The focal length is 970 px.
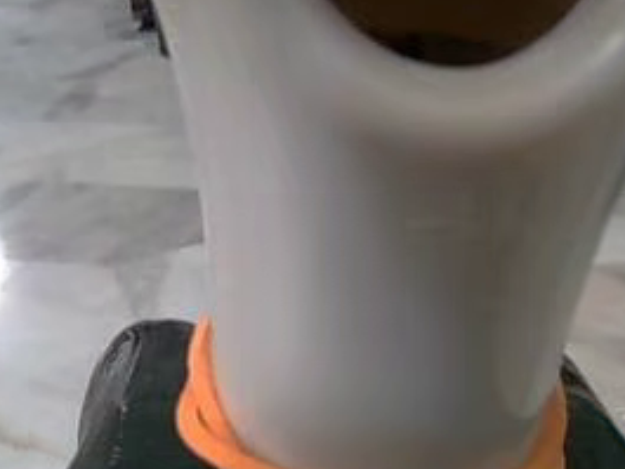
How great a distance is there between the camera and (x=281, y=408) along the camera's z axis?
0.057 metres

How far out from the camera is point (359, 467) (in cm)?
5.7

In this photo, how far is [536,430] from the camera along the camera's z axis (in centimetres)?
6.2

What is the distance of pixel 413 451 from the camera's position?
0.185 ft

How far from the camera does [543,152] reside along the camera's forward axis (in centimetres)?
5.9

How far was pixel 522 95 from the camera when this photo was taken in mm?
57

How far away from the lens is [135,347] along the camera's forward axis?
85 mm

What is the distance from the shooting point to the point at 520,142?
0.058 meters

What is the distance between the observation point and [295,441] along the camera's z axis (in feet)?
0.188
